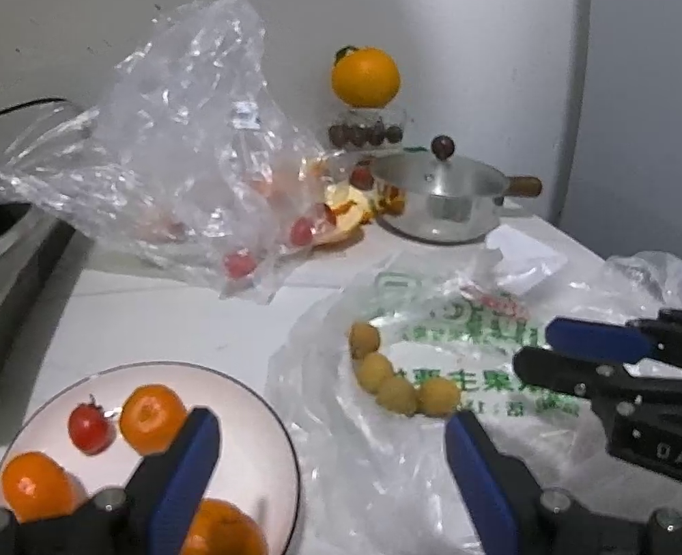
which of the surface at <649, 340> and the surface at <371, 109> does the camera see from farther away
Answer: The surface at <371, 109>, it's more distant.
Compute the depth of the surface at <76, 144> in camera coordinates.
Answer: Around 393 millimetres.
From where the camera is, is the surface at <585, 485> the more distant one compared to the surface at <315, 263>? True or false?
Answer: false
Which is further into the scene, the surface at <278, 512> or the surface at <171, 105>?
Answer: It's the surface at <171, 105>.
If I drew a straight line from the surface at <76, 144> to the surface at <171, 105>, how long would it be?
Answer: The distance is about 180 millimetres.
